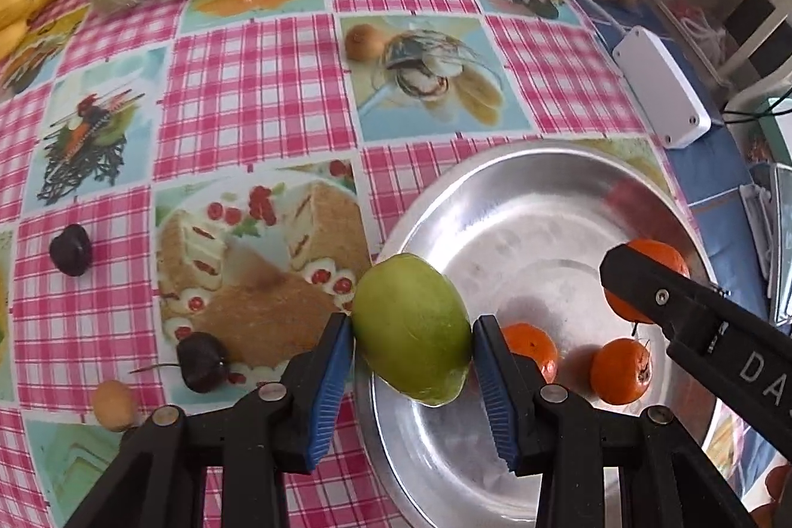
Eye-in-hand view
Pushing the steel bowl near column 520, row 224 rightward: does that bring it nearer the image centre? no
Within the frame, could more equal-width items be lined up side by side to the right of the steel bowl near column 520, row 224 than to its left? no
